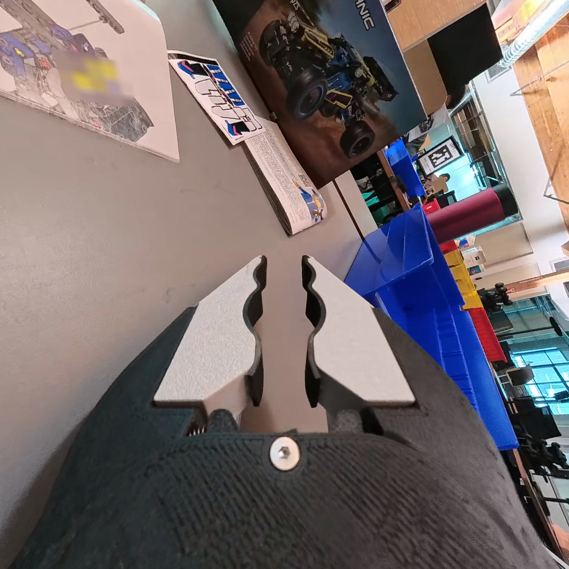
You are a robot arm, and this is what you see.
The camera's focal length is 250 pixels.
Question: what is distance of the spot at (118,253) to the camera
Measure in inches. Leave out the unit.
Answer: 4.5

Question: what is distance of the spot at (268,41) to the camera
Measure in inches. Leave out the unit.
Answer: 10.6

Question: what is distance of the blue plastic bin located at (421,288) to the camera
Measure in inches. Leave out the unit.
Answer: 18.9

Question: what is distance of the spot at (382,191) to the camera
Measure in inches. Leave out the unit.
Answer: 61.3

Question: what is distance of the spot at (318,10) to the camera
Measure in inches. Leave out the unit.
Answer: 9.5

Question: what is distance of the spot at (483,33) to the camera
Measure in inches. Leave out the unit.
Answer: 38.7

